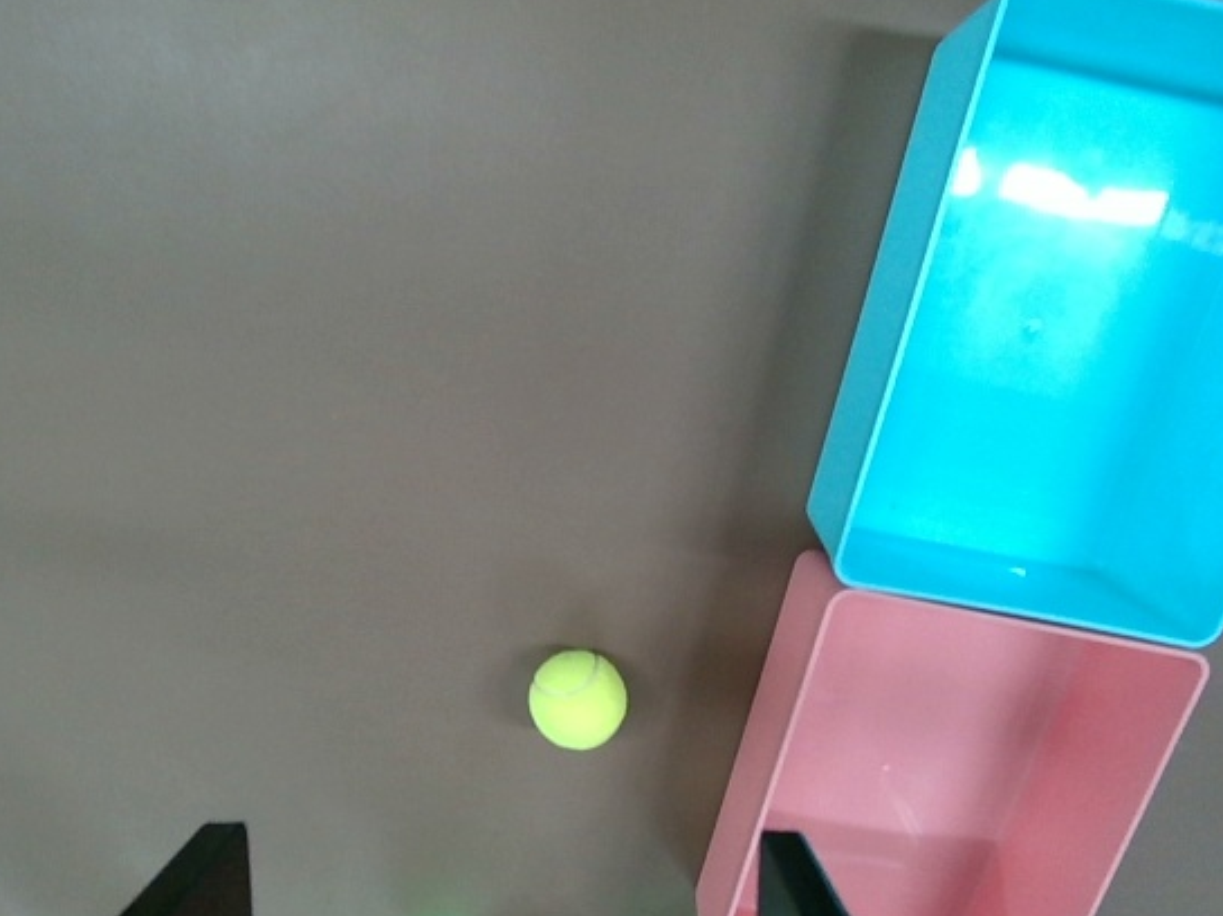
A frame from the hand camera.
The ball appears at a camera distance of 22 inches.
